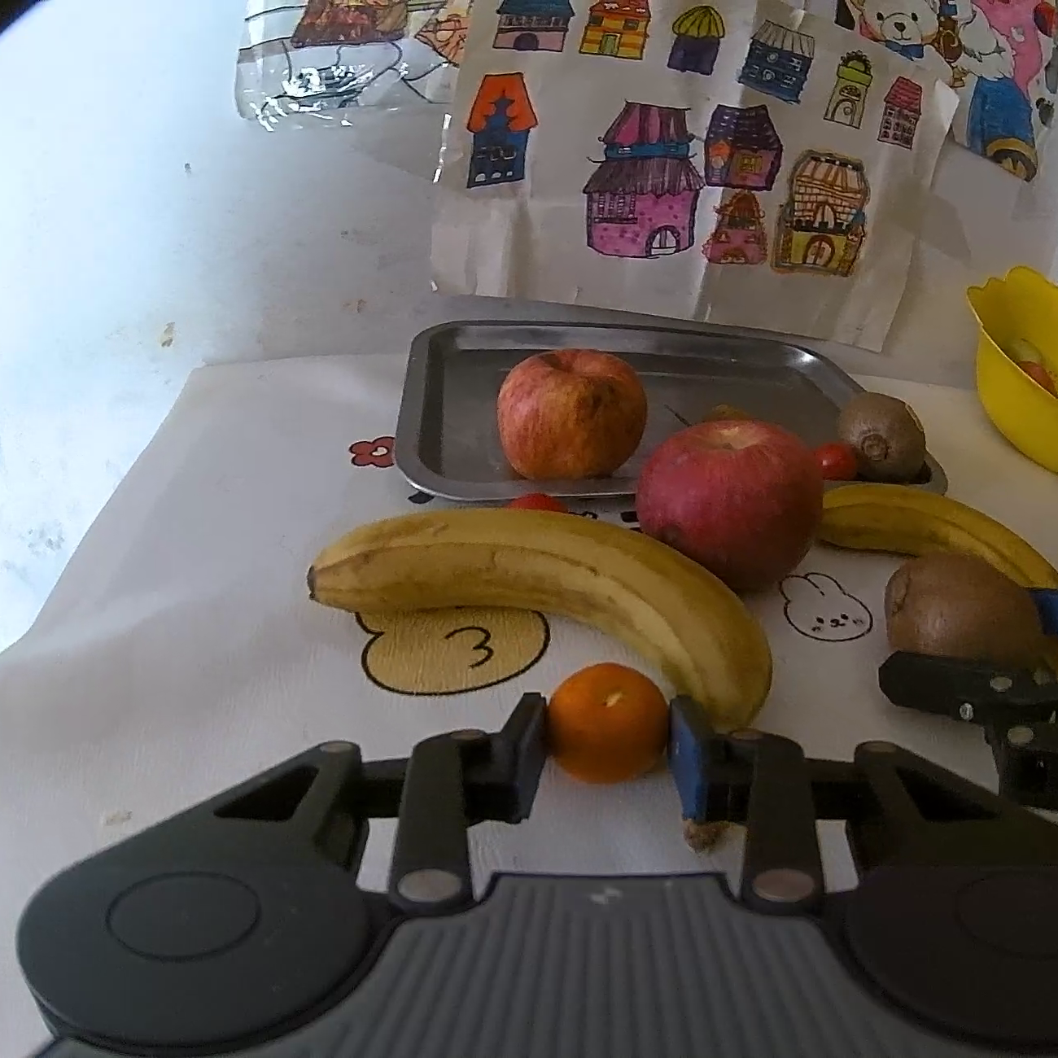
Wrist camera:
Rotate the picture 90 degrees anticlockwise: which edge, bottom or top, is the white cloth at <195, 522> now closer to?
Bottom
If the image is covered over from the bottom upward, is the apple hidden before the banana?
No
To stretch a string straight from the camera to one object, which needs the longer string, the small orange at <608, 721> or the apple?
The apple
